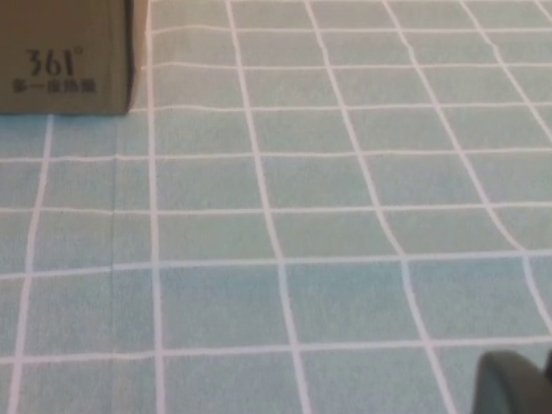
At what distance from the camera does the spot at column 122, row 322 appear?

29.1 cm

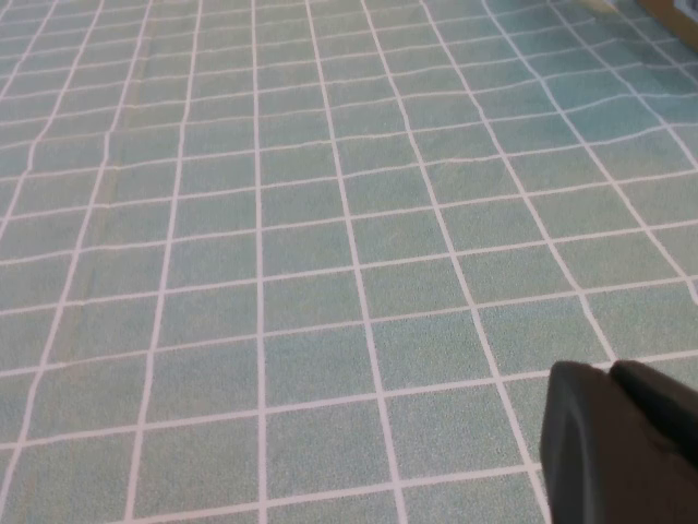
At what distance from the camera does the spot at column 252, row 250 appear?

34.1 cm

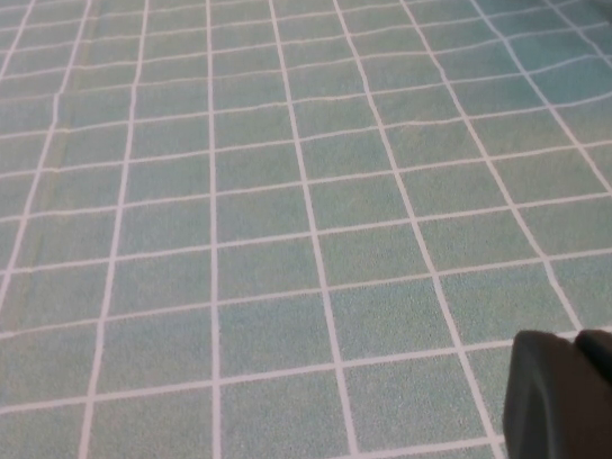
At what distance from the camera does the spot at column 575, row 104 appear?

38.3 cm

